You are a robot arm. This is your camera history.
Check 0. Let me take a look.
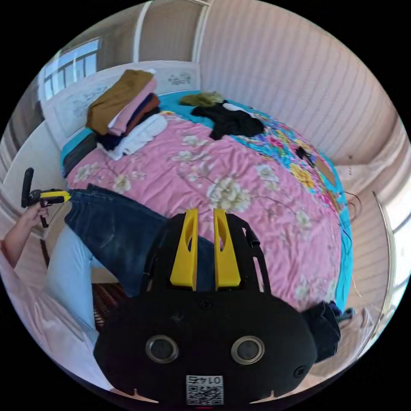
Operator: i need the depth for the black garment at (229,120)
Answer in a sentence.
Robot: The depth is 0.63 metres.
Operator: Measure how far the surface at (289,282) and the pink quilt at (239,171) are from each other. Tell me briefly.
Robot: 0.42 metres or so.
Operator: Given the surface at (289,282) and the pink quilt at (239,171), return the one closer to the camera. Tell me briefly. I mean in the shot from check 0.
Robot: the surface at (289,282)
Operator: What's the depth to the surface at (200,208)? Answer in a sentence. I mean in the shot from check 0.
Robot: It's about 0.35 metres away.
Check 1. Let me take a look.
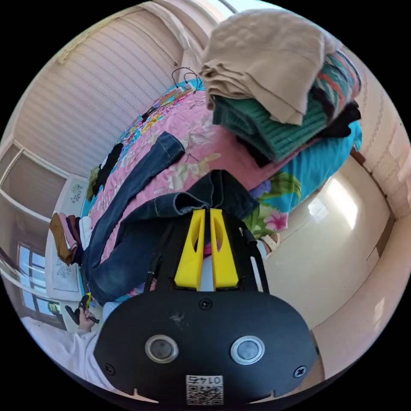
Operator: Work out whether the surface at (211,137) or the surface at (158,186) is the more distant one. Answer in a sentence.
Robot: I think the surface at (158,186).
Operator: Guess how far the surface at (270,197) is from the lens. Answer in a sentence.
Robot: Its depth is about 0.18 metres.
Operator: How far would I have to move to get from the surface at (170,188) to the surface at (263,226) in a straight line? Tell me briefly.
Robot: Best guess: 0.23 metres.
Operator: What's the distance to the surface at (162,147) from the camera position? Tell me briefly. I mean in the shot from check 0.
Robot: 0.45 metres or so.
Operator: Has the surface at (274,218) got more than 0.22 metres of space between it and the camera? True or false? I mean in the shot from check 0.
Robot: true
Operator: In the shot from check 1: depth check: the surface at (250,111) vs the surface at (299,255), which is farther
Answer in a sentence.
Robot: The farther one is the surface at (299,255).
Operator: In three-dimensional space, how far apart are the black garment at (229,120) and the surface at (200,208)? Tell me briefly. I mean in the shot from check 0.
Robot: Around 0.65 metres, point to point.
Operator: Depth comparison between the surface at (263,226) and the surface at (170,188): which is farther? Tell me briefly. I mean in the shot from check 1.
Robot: Probably the surface at (170,188).
